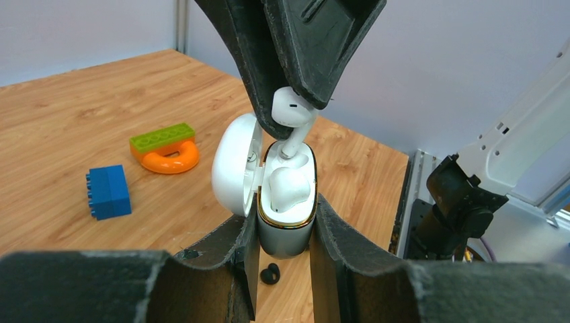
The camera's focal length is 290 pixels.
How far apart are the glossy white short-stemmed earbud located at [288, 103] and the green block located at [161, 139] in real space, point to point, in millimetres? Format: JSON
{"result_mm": 406}
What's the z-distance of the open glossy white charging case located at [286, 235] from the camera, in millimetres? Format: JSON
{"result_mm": 102}
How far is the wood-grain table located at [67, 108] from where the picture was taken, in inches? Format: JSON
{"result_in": 19.8}
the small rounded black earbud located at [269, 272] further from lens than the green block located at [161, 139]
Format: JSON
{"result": false}
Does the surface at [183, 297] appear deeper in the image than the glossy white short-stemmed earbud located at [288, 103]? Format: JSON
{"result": false}
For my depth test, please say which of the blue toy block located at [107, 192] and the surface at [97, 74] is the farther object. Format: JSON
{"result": "surface at [97, 74]"}
